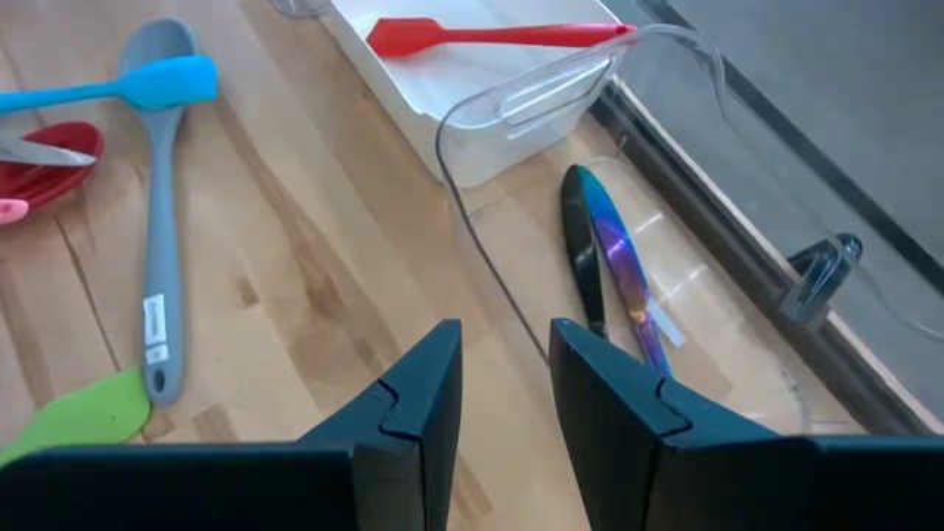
- Would the teal handle located at (24, 101) sit on the left once the photo is rotated through 180 degrees?
- no
- In a Ken Burns effect going from the slim teal-handled utensil located at (171, 81) to the red spatula located at (401, 36), does the view drift right or left?
- right
- Which side of the slim teal-handled utensil located at (171, 81), right or left from the camera's view, can a gripper come in from sideways with no risk of bumping the red spatula located at (401, 36)?
- left
- With image rows numbered from the top starting at zero, is the row number of the teal handle located at (24, 101) smaller than that of the iridescent utensil located at (614, 241)?
- yes
- If this photo were rotated 180 degrees, which side would the iridescent utensil located at (614, 241) be on, left or right?
- left
- Suppose a calibration error shifted a marker from the iridescent utensil located at (614, 241) to the teal handle located at (24, 101). In which direction is the shift, right or left?
- left
